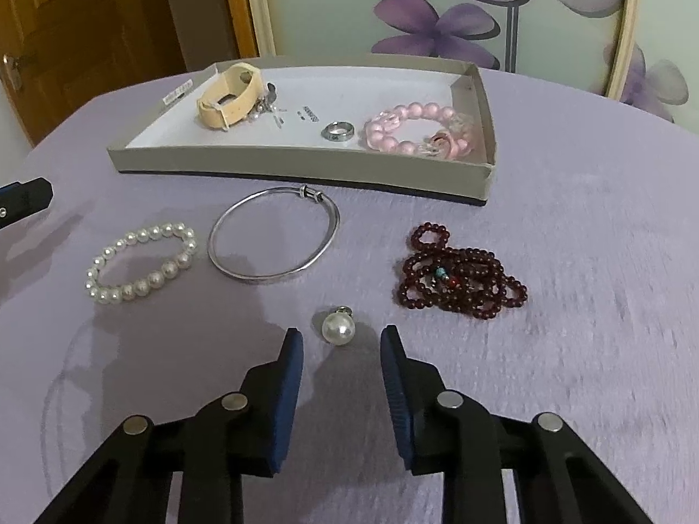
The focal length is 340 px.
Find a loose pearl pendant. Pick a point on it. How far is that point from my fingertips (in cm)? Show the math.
Where the fingertips would meet: pixel (344, 344), depth ~ 12.9 cm
Loose pearl pendant: pixel (339, 328), depth ~ 13.2 cm
Forward = object depth - fingertip depth = 13.2 - 12.9 = 0.3 cm
Right of the fingertips ~ -0.2 cm
Down from the fingertips ~ -0.6 cm
Straight-line distance = sqrt(forward**2 + right**2 + down**2) = sqrt(0.3**2 + (-0.2)**2 + (-0.6)**2) = 0.7 cm
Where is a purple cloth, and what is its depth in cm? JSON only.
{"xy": [615, 335], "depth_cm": 11.8}
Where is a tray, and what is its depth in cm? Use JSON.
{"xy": [300, 166], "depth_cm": 19.3}
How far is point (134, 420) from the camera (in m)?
0.064
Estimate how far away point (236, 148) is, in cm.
19.2
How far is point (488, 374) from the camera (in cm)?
11.8
